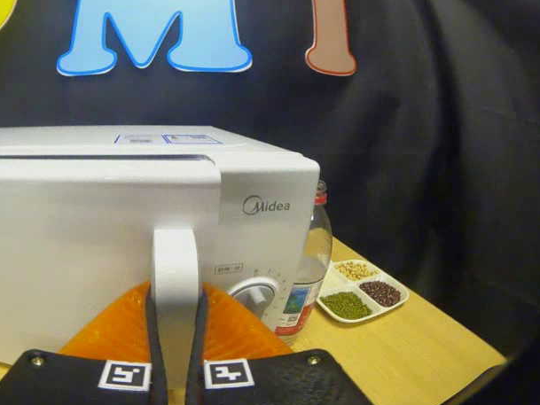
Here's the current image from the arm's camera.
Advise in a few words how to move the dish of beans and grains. Keep it level to avoid spilling.
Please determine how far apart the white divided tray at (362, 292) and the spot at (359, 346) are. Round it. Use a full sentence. The distance separating the white divided tray at (362, 292) and the spot at (359, 346) is roughly 0.10 meters.
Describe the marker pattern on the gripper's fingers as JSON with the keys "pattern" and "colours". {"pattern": "square blocky fiducial markers", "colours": ["black", "white"]}
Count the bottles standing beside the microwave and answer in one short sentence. There is one bottle beside the microwave.
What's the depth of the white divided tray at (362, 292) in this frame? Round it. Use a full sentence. The estimated depth of the white divided tray at (362, 292) from the camera is 0.40 meters.
